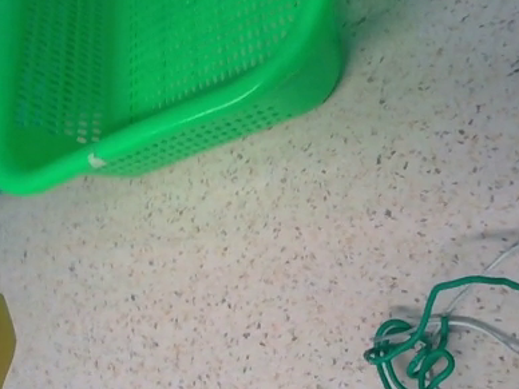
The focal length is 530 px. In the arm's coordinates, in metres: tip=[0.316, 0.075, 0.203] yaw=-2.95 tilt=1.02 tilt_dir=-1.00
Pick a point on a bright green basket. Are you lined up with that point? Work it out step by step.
Bright green basket: at (166, 19)
Where the gripper would land if lowered straight down: (481, 354)
Offset right in the image ≈ -0.204 m
Offset up in the image ≈ 0.264 m
Image right, in the arm's axes = (cos(yaw), sin(yaw)) = (cos(-2.95), sin(-2.95)) = (-0.982, -0.190)
Image up, in the arm's axes = (-sin(yaw), cos(yaw)) = (0.190, -0.982)
Move = offset right × image right + offset up × image up = -0.204 × (-0.982, -0.190) + 0.264 × (0.190, -0.982) = (0.250, -0.220) m
New position = tip + move = (0.316, 0.075) + (0.250, -0.220) = (0.566, -0.145) m
Distance to move = √(0.250² + (-0.220)²) = 0.333 m
Lined up (within 0.02 m)? 0.333 ≥ 0.02, so no
